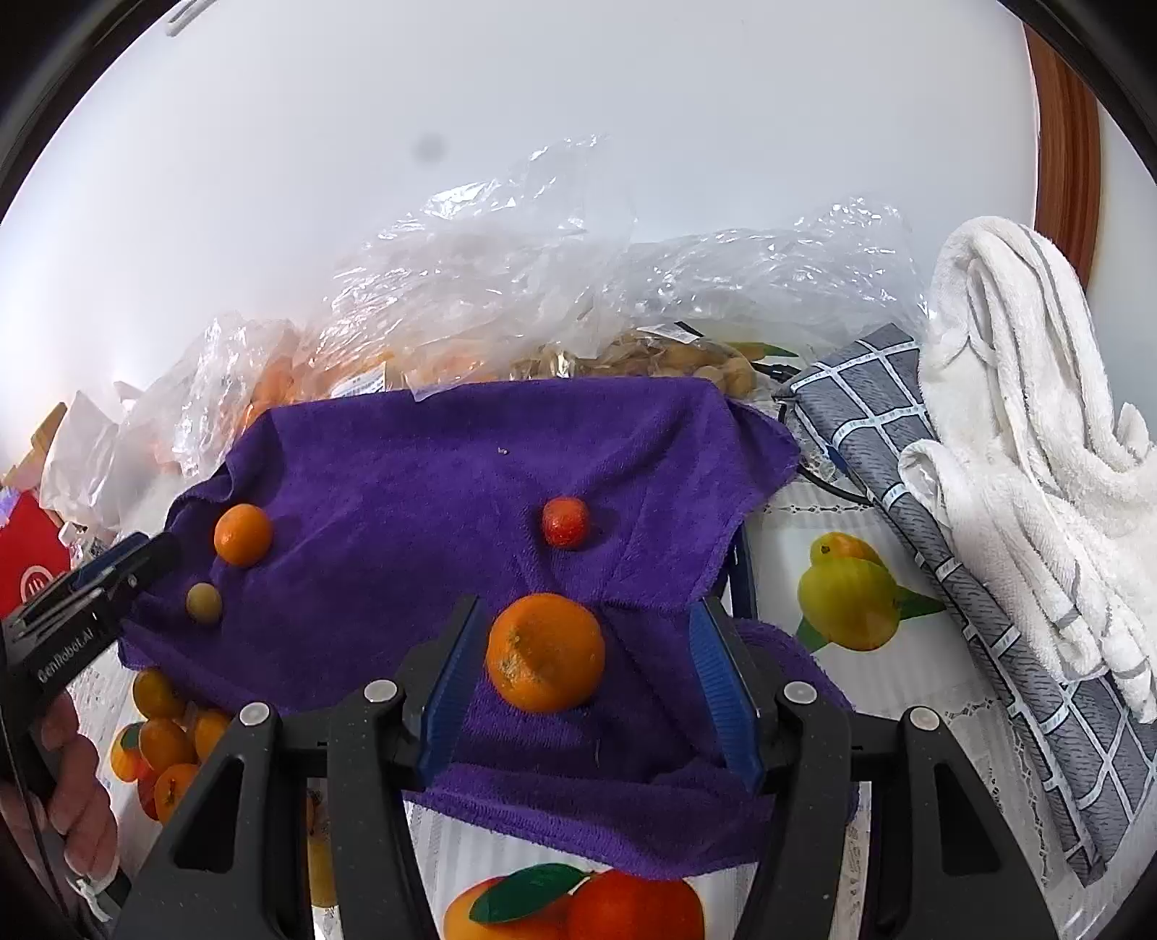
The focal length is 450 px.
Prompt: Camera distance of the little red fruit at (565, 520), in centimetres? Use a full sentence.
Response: The range from the camera to the little red fruit at (565, 520) is 18.7 cm.

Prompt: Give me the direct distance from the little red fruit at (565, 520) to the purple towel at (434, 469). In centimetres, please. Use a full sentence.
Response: The distance of the little red fruit at (565, 520) from the purple towel at (434, 469) is about 10.4 cm.

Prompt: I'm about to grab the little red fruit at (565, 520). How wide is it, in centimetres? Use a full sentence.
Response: The width of the little red fruit at (565, 520) is 2.1 cm.

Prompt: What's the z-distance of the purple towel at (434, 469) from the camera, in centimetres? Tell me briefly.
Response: The purple towel at (434, 469) sits 24.9 cm from the camera.

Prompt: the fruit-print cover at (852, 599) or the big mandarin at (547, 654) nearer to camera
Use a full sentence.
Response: When the fruit-print cover at (852, 599) and the big mandarin at (547, 654) are compared by distance to the camera, the closer is the big mandarin.

